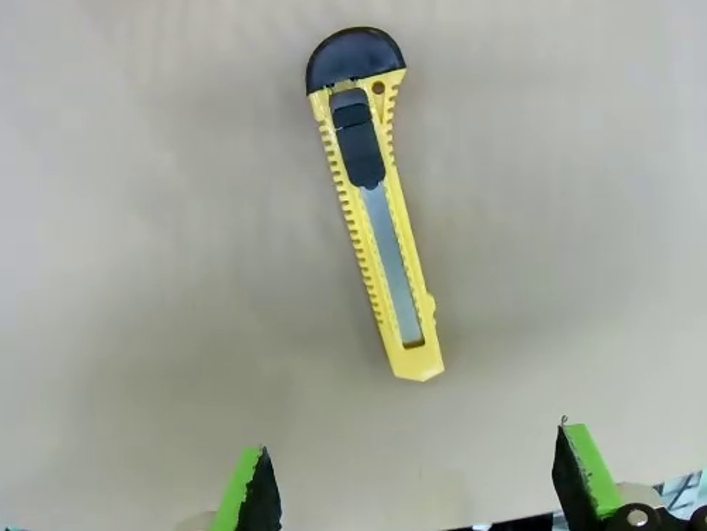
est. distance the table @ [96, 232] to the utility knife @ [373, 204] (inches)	5.0
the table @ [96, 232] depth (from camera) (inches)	8.4
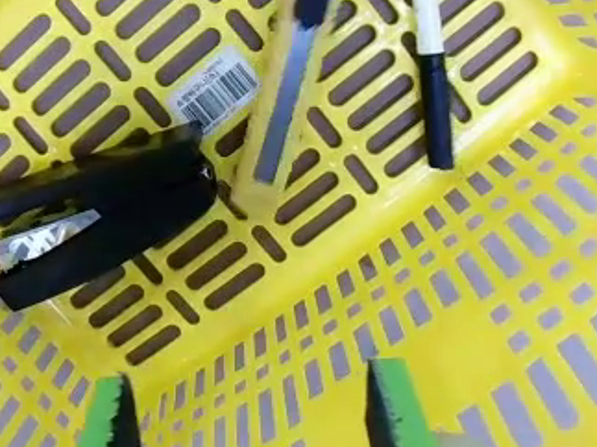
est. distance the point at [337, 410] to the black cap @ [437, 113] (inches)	5.2
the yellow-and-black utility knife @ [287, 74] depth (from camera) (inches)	10.6
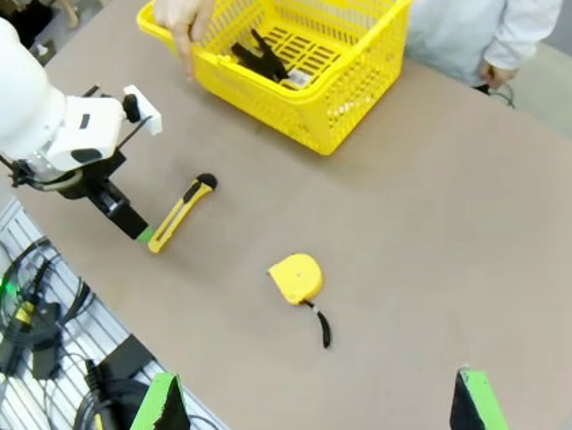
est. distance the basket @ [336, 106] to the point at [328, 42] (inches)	9.3
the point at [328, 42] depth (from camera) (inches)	31.4
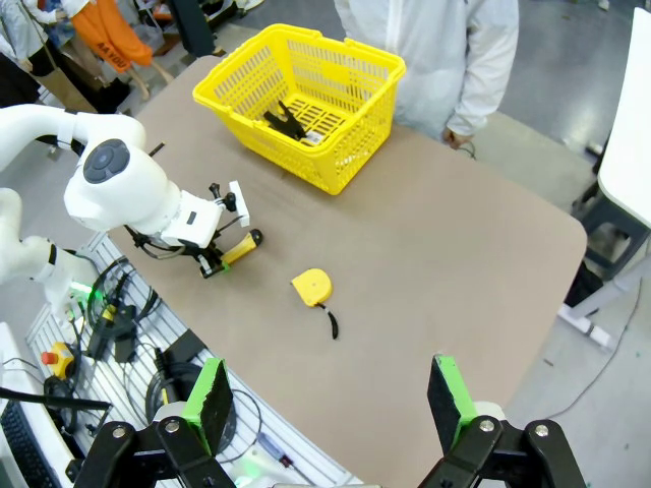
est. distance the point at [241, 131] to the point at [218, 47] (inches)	98.0
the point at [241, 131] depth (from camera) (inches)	27.3
